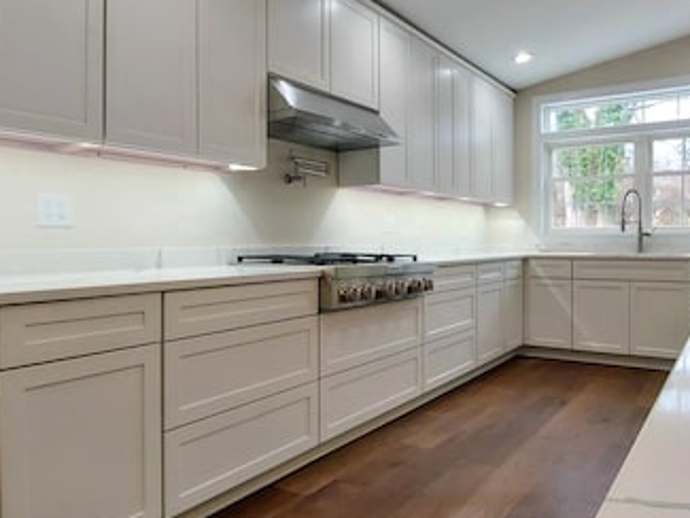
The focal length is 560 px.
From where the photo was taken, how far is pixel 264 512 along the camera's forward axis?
2.10m

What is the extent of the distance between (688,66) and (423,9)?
90.6 inches

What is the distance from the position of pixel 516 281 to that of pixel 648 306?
3.13ft

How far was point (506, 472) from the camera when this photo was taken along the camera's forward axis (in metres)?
2.28

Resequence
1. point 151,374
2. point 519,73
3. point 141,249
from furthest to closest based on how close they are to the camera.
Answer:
point 519,73, point 141,249, point 151,374

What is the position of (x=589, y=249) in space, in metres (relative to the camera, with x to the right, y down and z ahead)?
(2.10, -0.08, 4.55)

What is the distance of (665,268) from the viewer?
3.62 meters

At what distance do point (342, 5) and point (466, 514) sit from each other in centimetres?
248

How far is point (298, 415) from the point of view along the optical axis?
2333mm

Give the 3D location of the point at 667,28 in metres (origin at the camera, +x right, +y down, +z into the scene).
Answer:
(2.41, -1.72, 3.84)

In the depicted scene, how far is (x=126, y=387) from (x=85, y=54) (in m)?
1.10

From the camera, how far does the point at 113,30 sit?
207 cm

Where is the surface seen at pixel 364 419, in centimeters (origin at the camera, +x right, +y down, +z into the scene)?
(11, 75, 268)

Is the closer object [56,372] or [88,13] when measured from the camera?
[56,372]

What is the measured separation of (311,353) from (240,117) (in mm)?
1041

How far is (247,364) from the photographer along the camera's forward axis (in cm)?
212

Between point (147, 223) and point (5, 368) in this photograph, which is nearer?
point (5, 368)

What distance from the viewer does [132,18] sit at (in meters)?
2.12

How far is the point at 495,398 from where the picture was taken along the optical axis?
3319 millimetres

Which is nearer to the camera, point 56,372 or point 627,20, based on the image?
point 56,372

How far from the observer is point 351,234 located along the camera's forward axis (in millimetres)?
3492

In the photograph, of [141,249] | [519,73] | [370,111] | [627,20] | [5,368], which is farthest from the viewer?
[519,73]

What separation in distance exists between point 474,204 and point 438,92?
1.36 metres
